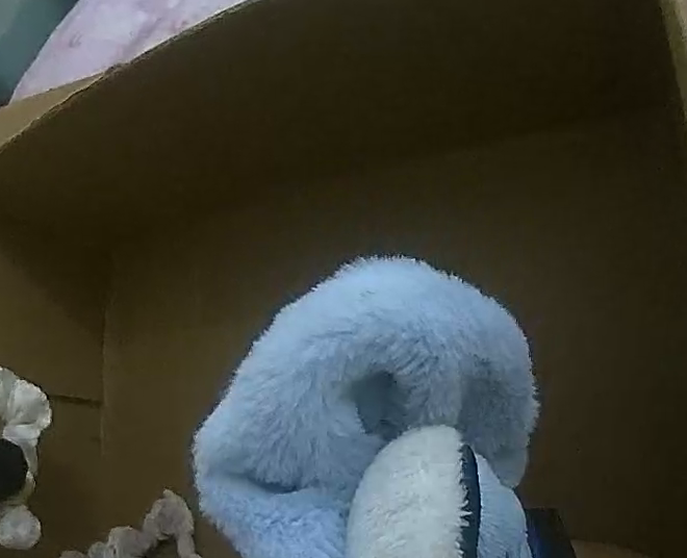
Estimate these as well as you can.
For my depth test, please say which of point <84, 111> and point <462, 363> is the farther object.

point <84, 111>

Need the closer of point <163, 115> and point <354, 30> to the camera.

point <354, 30>

Can you tell if point <429, 414> is more than 20 centimetres away from the camera? Yes or no?

no

Is the gap between the camera and point <175, 216> smaller than 20 centimetres? Yes or no?

no

